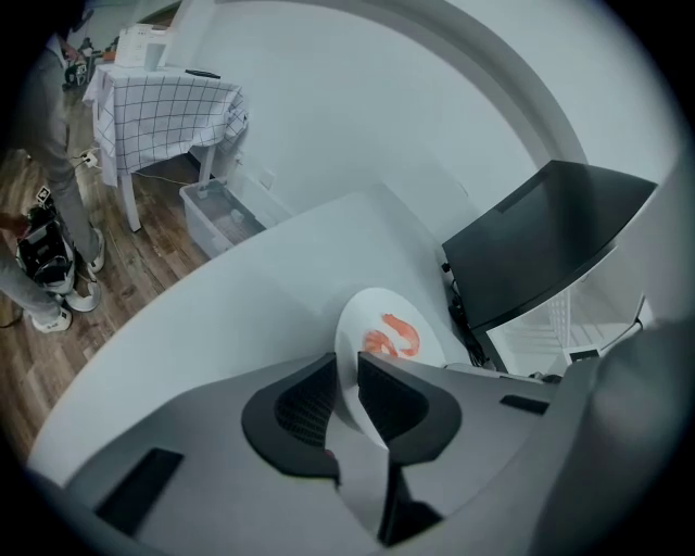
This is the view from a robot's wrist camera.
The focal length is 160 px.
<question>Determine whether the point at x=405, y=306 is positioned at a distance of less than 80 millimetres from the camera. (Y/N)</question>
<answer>N</answer>
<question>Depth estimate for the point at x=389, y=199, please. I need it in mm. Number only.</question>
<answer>507</answer>
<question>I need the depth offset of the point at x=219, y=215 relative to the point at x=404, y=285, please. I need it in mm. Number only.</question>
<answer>671</answer>
